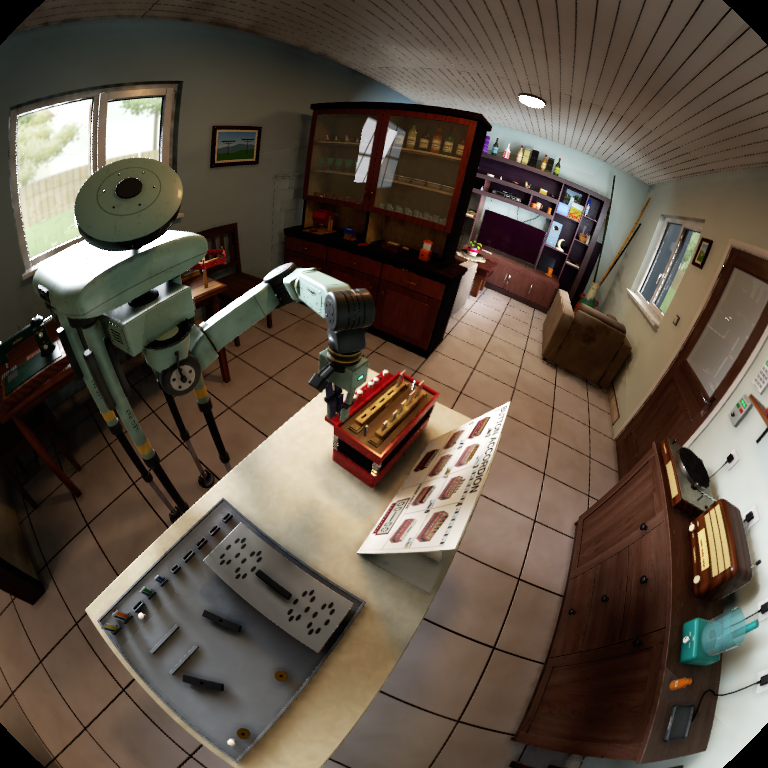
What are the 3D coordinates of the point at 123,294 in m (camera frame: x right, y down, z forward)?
(-0.511, -0.175, 0.435)

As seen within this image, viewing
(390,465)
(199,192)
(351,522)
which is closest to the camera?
(351,522)

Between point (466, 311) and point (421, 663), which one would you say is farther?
point (466, 311)

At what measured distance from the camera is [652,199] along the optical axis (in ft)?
8.638

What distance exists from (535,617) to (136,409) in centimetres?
277.7

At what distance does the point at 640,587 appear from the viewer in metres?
0.698

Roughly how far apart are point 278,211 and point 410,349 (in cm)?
191.3

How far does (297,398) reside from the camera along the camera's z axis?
6.793 ft

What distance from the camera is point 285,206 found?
8.737 feet

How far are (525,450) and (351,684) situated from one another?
197.0 cm

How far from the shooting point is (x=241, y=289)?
2.232 metres

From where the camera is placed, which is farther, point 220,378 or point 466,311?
point 466,311

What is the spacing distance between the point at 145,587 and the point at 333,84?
3935 mm

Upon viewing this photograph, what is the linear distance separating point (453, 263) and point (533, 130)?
10.524ft

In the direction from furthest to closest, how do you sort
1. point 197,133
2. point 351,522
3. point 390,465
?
1. point 197,133
2. point 390,465
3. point 351,522

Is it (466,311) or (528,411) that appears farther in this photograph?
(466,311)

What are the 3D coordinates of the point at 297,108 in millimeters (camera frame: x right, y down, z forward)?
(-818, -2605, 2012)

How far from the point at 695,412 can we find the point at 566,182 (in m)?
3.775

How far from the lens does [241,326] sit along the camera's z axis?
69.7cm

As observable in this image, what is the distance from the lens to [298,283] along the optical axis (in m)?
0.660

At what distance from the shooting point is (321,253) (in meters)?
2.622

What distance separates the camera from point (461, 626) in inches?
43.31

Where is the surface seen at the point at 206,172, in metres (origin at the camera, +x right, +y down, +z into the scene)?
(-1.387, -1.652, 1.731)
